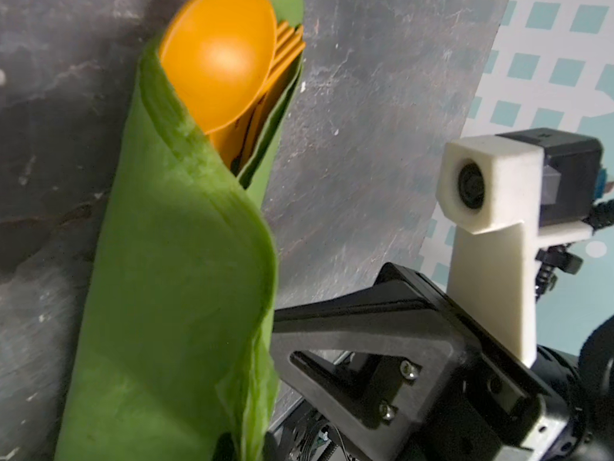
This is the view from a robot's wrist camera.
> Let me check the distance from the point at x=401, y=459 to the point at x=82, y=281. Use cm. Round it.
15
> Between the point at x=574, y=451 and the point at x=496, y=252, which is further from where the shot was taken?
point at x=574, y=451
> How far back from the lens is the point at x=401, y=459 in cm? Round it.
18
